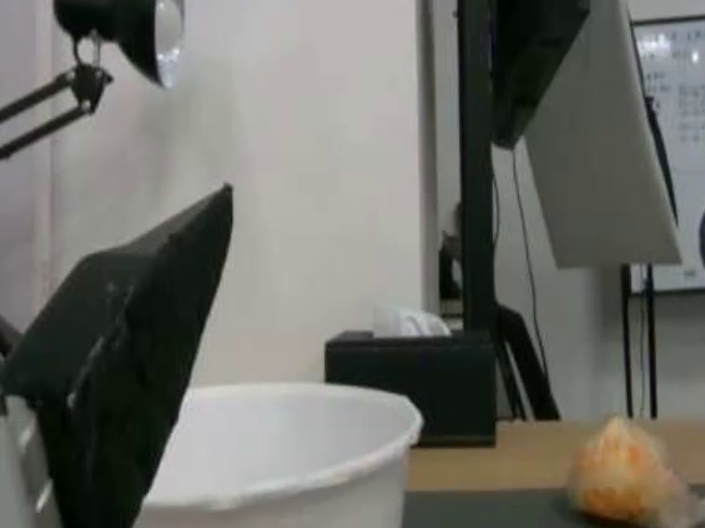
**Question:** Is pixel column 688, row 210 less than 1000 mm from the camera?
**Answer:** no

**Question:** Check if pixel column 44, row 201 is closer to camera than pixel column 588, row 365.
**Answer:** yes

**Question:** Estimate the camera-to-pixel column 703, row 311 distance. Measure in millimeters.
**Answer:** 2732 mm

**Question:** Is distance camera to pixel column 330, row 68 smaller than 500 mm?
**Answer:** no

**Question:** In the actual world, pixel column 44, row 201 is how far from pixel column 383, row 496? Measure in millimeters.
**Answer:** 744 mm

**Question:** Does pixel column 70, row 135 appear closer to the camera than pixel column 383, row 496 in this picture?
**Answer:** no

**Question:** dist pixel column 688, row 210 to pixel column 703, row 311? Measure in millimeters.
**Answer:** 413 mm

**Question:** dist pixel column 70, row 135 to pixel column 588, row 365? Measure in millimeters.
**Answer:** 2519 mm

